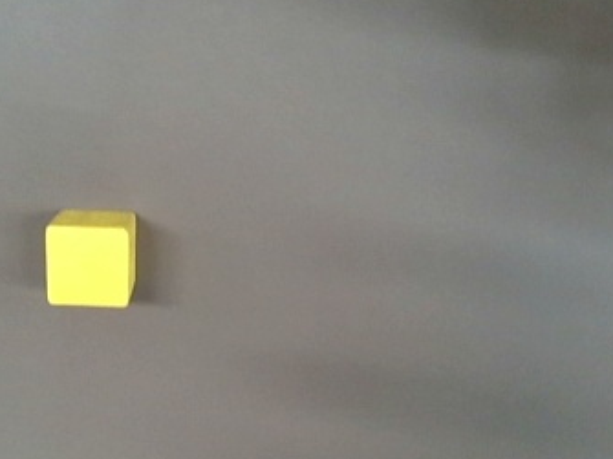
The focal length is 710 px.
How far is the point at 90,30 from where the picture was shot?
430 mm

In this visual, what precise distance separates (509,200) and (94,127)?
0.271 metres

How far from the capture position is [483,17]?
45.6 cm

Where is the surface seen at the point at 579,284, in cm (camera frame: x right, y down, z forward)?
(18.1, 3.8, 50.3)

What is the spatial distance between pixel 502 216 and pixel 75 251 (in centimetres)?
27.4

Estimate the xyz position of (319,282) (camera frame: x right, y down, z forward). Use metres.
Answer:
(0.008, 0.036, 0.483)

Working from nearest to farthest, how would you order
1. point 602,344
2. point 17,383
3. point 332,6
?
1. point 332,6
2. point 17,383
3. point 602,344

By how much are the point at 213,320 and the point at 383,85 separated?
0.188 metres

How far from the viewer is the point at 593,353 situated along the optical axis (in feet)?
1.694

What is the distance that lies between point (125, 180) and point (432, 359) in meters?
0.244

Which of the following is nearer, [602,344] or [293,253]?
[293,253]

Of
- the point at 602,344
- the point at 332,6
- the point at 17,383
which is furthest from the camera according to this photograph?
the point at 602,344

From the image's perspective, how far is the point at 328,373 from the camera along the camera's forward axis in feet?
1.638

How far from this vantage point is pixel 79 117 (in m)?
0.440

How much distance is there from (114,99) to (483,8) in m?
0.230

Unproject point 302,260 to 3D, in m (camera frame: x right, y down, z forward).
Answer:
(-0.003, 0.021, 0.478)

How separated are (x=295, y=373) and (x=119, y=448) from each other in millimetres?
141

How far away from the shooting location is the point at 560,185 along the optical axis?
48.6 centimetres

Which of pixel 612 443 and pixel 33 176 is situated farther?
pixel 612 443

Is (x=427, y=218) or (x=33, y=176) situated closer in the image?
(x=33, y=176)

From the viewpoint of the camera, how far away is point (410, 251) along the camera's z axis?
0.485 metres

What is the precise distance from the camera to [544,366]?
515mm

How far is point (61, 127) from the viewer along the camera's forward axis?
0.440 metres
